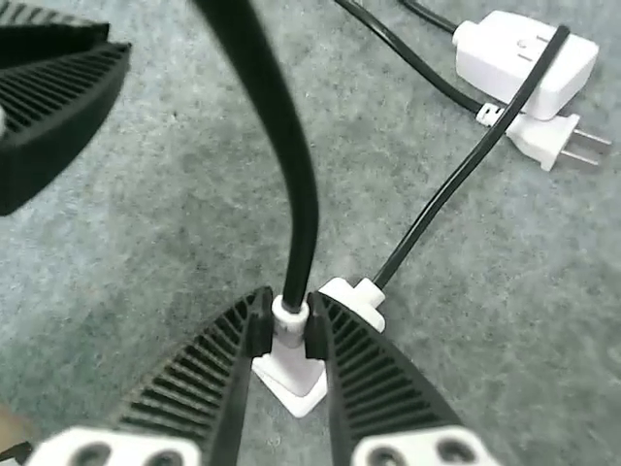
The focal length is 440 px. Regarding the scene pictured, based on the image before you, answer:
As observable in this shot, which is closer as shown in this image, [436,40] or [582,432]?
[582,432]

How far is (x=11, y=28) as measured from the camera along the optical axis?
0.122m

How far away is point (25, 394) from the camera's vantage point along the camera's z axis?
0.634 ft

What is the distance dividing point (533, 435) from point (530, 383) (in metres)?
0.019

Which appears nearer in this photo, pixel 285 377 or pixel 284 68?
pixel 285 377

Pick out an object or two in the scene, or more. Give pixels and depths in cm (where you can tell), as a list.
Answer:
- black cord [277,145]
- white connector [290,379]: 13.9 cm

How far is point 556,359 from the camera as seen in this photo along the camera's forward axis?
173 mm

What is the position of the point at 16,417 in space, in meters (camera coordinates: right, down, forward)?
(-0.133, 0.081, 0.190)

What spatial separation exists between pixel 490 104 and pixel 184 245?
15.2 cm

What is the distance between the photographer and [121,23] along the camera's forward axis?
23.6cm

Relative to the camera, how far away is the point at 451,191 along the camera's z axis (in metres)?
0.188

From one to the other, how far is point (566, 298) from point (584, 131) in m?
0.070

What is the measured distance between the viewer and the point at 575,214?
0.609ft

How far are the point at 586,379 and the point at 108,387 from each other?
0.197 meters

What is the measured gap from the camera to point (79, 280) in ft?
0.669

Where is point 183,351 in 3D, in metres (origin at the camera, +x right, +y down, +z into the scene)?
(-0.030, 0.026, 0.098)

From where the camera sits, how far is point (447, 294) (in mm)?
184

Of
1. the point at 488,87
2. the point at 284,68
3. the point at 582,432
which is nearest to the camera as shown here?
the point at 582,432
